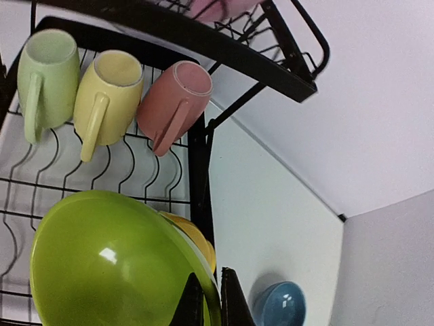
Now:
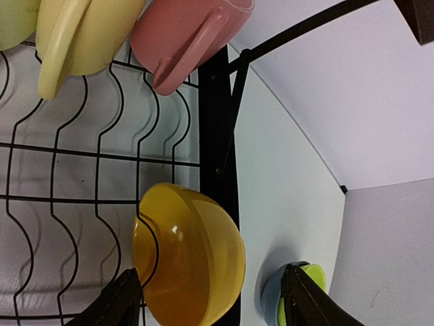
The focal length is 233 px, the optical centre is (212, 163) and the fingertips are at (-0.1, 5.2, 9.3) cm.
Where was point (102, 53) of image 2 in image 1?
[117, 132]
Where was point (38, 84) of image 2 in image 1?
[81, 153]
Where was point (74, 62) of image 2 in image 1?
[101, 138]
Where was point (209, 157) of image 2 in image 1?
[195, 196]
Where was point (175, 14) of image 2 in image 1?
[160, 102]
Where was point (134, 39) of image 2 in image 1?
[139, 118]
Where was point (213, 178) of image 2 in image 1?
[197, 210]
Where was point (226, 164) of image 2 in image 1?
[204, 200]
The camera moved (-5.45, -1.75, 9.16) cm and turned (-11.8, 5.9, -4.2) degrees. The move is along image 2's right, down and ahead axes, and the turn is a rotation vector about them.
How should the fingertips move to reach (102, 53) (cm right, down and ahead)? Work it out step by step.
Same point in image 1: (117, 132)
Lens distortion: too large to triangulate
Depth by eye ≈ 14.8 cm
Right of the camera ≈ -8.2 cm
Down from the camera ≈ -8.2 cm
From the fingertips = (right, down, depth) - fingertips = (-8.2, -8.2, 14.8) - (-0.1, 5.2, 9.3) = (-8.1, -13.4, 5.5) cm
Would the fingertips close on that exact spot? no
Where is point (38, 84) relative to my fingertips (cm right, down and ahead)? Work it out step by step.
Same point in image 1: (81, 153)
Lens distortion: too large to triangulate
Depth by eye ≈ 11.3 cm
Right of the camera ≈ -10.9 cm
Down from the camera ≈ -5.0 cm
From the fingertips = (right, down, depth) - fingertips = (-10.9, -5.0, 11.3) - (-0.1, 5.2, 9.3) = (-10.8, -10.2, 2.0) cm
Would the fingertips close on that exact spot? no
